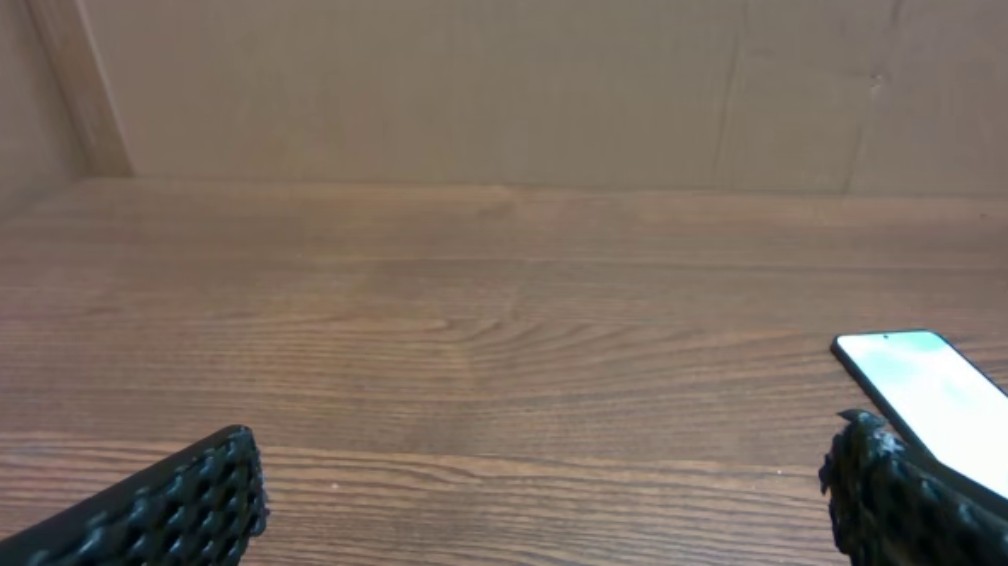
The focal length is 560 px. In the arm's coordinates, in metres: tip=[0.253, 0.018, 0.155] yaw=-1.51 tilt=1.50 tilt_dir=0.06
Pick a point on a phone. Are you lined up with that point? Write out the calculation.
Phone: pixel (950, 411)
Where the gripper would land if lowered straight down: below the image
Offset right in the image ≈ 0.245 m
Offset up in the image ≈ 0.164 m
Image right, in the arm's axes = (cos(yaw), sin(yaw)) = (cos(-1.51), sin(-1.51)) = (0.061, -0.998)
Image up, in the arm's axes = (-sin(yaw), cos(yaw)) = (0.998, 0.061)
Move = offset right · image right + offset up · image up = 0.245 · (0.061, -0.998) + 0.164 · (0.998, 0.061) = (0.179, -0.235) m
Target = tip + move = (0.253, 0.018) + (0.179, -0.235) = (0.432, -0.217) m
Length of the move = √(0.179² + (-0.235)²) = 0.295 m
Lined up (within 0.02 m)? 0.295 ≥ 0.02, so no
